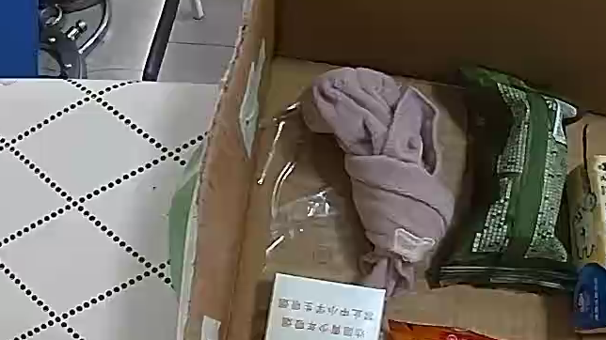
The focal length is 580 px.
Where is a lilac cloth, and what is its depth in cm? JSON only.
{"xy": [385, 159], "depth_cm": 27.1}
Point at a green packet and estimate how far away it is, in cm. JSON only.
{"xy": [517, 187], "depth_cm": 27.0}
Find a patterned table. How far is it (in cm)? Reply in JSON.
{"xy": [4, 234], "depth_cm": 31.5}
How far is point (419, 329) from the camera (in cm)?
27.2
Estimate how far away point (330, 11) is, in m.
0.281
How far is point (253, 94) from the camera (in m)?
0.275
